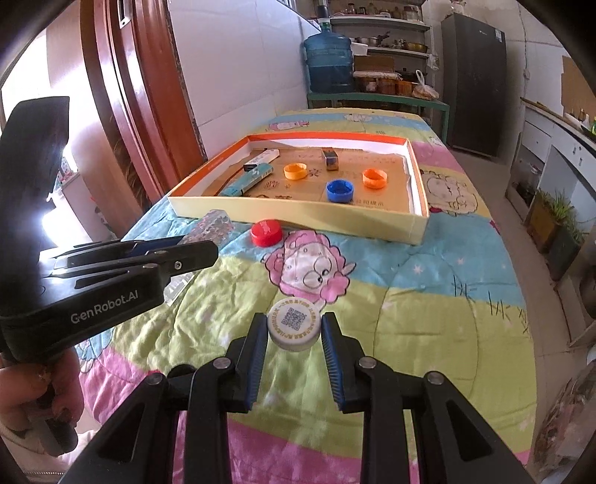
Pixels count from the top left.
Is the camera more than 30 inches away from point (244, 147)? No
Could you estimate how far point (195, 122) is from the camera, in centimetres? 37.7 centimetres
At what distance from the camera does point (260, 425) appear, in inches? 4.3 inches
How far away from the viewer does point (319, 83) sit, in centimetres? 102.0 centimetres
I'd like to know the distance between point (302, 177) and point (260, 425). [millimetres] 274 millimetres
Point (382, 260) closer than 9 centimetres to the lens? No
